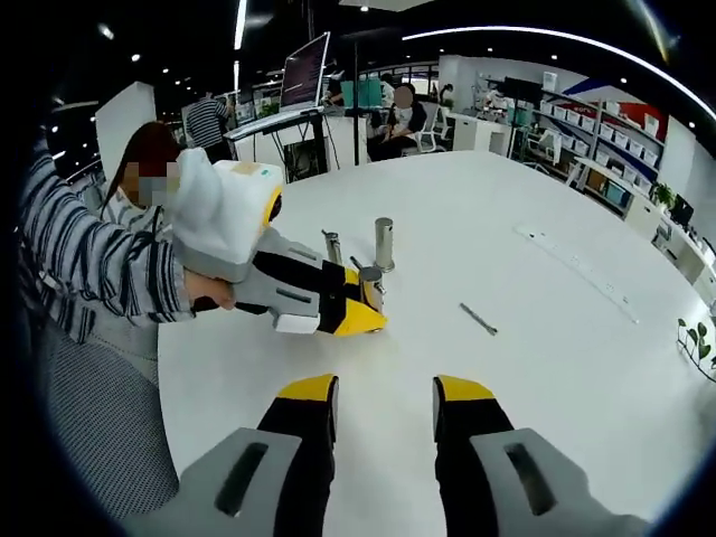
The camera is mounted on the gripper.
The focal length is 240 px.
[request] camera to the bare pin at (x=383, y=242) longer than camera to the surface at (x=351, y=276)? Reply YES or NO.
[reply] YES.
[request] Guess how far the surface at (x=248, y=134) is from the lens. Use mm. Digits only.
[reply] 440
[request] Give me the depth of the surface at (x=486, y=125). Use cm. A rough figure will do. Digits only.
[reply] 263
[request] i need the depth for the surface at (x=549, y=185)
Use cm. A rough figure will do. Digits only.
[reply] 60
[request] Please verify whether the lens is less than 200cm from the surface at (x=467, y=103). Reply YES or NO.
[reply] NO.
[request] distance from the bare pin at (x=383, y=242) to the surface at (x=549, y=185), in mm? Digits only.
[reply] 731
